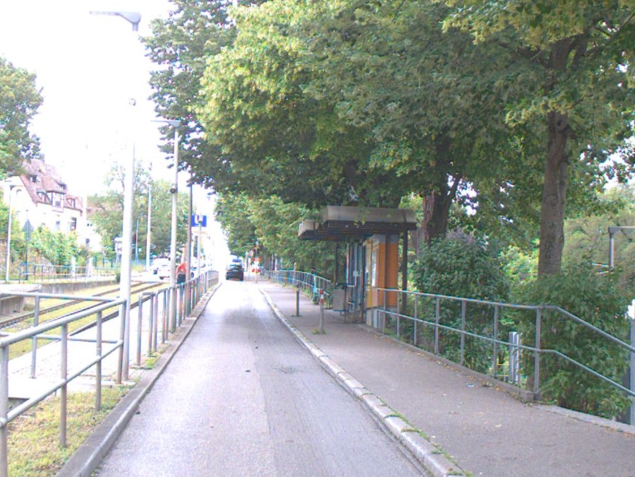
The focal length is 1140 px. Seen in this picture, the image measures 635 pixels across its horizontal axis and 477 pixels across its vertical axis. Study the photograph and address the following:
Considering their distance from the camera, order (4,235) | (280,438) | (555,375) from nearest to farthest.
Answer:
(280,438)
(555,375)
(4,235)

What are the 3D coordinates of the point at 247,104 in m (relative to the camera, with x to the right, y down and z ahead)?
(-1.41, -2.55, 22.79)

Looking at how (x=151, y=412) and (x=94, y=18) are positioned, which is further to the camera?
(x=94, y=18)

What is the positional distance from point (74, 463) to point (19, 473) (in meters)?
0.84

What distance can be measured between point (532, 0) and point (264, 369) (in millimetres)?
8828

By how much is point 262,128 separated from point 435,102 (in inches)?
371

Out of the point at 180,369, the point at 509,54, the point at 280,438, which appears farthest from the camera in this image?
the point at 180,369

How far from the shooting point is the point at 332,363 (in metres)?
17.2

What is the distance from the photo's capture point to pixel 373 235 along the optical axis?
1160 inches

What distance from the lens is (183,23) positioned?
29.6 metres

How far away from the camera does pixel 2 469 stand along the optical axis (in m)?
7.88

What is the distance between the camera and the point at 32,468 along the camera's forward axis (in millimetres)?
7692

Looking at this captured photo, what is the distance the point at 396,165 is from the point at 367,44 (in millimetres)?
5646

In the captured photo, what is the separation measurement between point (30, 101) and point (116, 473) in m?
73.6

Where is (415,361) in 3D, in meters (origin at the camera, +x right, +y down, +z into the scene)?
(1.52, 1.82, 17.85)

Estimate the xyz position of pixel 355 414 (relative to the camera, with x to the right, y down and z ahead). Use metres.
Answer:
(0.36, 1.62, 11.05)

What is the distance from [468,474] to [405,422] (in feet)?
8.54

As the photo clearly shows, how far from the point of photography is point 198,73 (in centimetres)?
2841

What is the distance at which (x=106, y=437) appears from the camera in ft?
28.8

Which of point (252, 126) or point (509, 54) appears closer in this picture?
point (509, 54)

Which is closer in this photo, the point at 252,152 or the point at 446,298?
the point at 446,298

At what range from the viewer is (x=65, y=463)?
7944 mm

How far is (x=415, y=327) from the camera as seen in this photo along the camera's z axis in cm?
2547
